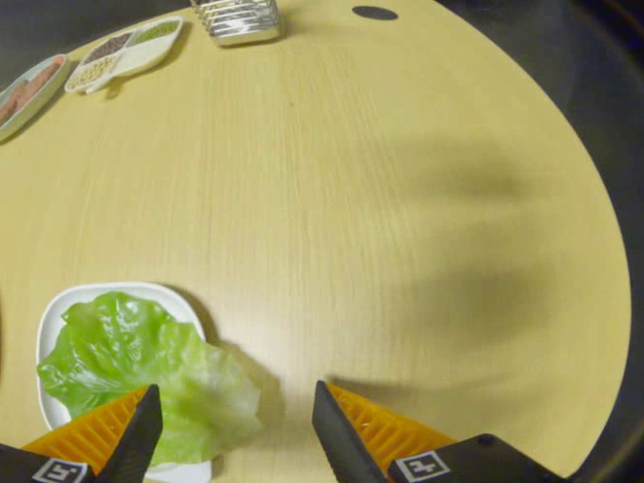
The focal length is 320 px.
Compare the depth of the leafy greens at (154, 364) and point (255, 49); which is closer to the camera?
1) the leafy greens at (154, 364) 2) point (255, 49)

1

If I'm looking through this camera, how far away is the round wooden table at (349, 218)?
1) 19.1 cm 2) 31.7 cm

1

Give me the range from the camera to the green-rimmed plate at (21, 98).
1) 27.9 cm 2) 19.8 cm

1

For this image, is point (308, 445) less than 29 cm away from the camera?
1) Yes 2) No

1

